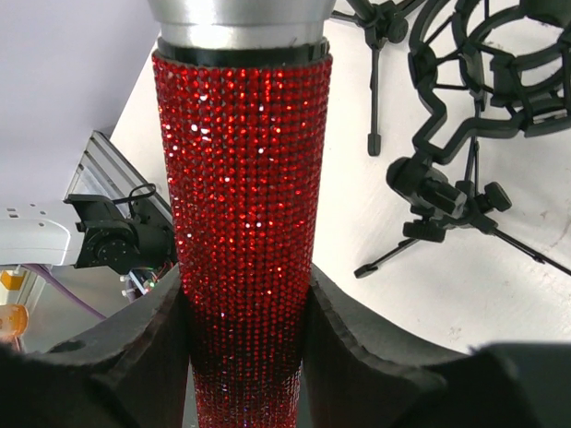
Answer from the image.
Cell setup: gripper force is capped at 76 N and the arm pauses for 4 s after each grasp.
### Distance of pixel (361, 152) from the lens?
41.5cm

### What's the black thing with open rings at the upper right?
It looks like a round microphone shock mount.

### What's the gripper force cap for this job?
The gripper force is capped at 76 N.

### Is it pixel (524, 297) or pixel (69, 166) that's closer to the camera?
pixel (524, 297)

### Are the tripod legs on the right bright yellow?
No, they're black.

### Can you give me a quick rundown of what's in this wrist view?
A sparkly red handle with a silver end fills the middle of the view, with black gripper fingers on either side of it. Behind it is a white surface with black tripod stands, one carrying a round open frame. Part of a white and black arm shows on the left.

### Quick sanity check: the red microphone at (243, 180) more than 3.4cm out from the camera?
yep

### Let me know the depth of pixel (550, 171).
32.5cm

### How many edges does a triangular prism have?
Nine edges.

